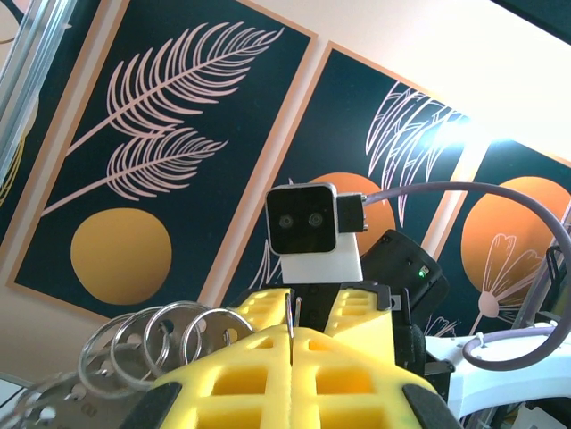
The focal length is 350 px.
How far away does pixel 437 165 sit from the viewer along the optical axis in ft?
2.184

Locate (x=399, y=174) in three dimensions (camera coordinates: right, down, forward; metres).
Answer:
(0.217, -0.078, 0.661)

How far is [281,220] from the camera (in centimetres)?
22.0

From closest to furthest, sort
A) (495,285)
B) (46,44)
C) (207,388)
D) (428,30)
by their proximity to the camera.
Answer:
(207,388) → (46,44) → (428,30) → (495,285)

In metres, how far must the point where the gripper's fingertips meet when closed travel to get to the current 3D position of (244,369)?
0.024

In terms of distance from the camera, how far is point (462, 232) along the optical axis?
681mm

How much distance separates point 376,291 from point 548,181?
704mm

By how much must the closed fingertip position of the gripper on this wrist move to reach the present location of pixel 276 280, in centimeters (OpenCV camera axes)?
(-1.6, 8.4, 56.4)

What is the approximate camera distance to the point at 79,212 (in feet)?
2.035

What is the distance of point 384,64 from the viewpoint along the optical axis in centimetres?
64.1

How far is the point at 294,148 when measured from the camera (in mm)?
641

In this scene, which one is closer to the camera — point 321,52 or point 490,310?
point 321,52

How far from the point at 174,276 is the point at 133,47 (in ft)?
1.334

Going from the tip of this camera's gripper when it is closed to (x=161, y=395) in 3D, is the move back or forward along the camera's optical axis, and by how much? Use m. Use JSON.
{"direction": "back", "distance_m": 0.033}

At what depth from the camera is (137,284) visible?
639mm

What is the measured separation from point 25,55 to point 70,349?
504mm

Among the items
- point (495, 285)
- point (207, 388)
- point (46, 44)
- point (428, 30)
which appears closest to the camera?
point (207, 388)

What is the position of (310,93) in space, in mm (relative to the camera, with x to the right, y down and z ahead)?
(49, -222, 635)

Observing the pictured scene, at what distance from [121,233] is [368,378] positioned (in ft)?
2.098

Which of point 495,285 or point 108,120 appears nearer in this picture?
point 108,120

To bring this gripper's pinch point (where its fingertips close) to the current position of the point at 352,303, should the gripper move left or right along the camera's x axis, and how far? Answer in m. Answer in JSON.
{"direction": "right", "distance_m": 0.031}

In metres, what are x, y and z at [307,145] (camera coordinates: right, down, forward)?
(0.043, -0.129, 0.643)

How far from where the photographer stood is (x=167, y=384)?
0.064m

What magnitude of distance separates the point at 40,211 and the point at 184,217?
249mm

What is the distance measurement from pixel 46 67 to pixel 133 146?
0.617 ft

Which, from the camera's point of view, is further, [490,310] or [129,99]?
[490,310]

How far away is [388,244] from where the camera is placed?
0.283m
